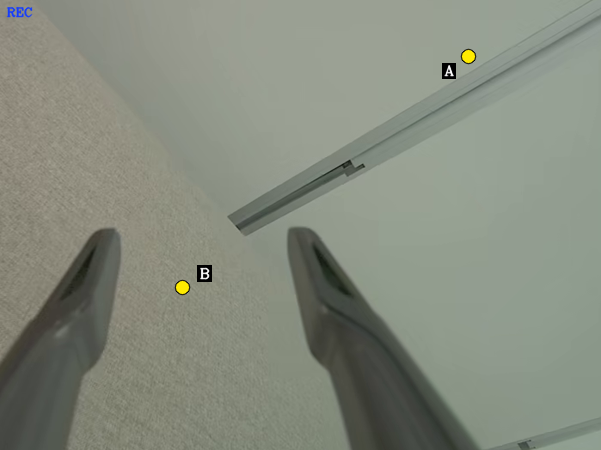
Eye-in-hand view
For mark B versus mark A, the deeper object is mark A.
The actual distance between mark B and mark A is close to 0.613 m.
